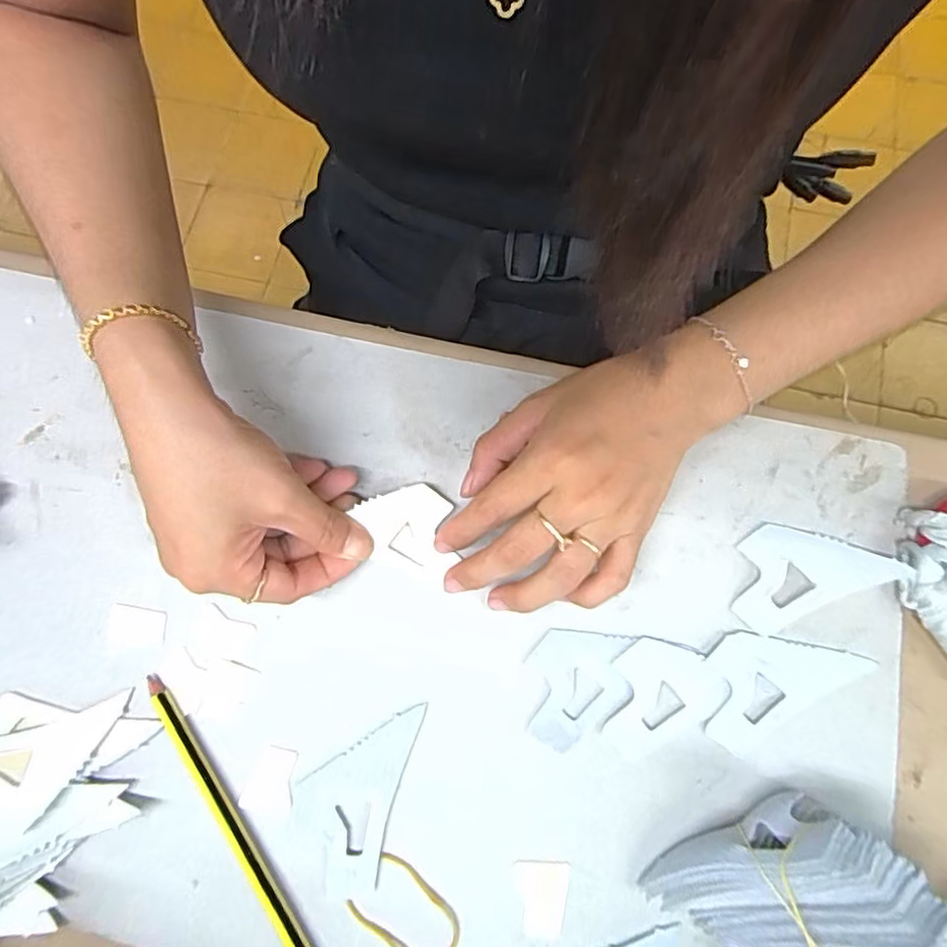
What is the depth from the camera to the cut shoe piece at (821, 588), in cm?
30.4
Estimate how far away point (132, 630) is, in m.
0.303
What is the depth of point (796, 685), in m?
0.290
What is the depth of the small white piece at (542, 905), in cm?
26.8
